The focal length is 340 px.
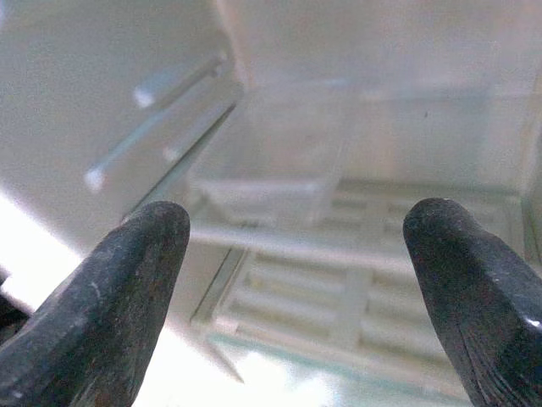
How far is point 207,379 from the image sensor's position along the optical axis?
0.444 metres

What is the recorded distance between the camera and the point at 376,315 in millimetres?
329

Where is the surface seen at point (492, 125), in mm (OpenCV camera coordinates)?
(227, -76, 342)

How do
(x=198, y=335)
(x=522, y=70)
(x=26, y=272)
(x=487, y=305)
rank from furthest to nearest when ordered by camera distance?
(x=198, y=335) > (x=522, y=70) > (x=26, y=272) > (x=487, y=305)

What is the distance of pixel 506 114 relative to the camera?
1.081ft

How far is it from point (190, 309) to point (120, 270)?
1.169ft

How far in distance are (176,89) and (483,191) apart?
36.3 centimetres

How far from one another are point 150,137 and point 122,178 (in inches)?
1.91

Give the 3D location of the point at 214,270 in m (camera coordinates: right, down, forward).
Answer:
(-0.066, 0.087, 0.424)

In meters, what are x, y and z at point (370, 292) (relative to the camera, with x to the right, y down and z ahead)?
(0.105, 0.095, 0.347)

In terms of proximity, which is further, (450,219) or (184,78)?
(184,78)

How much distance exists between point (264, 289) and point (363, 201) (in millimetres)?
167

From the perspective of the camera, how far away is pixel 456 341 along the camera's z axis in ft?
0.246

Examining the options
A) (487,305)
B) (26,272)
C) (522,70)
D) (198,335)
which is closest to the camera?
(487,305)

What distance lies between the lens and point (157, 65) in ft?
1.042

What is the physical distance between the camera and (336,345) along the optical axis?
12.61 inches

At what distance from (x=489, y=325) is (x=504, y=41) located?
32.6cm

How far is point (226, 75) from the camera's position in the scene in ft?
1.325

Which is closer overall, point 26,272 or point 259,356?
point 26,272

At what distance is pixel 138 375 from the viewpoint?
2.79 inches

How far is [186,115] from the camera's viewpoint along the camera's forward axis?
357 mm

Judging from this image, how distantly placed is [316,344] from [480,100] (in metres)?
0.287

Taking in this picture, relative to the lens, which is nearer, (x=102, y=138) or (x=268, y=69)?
(x=102, y=138)
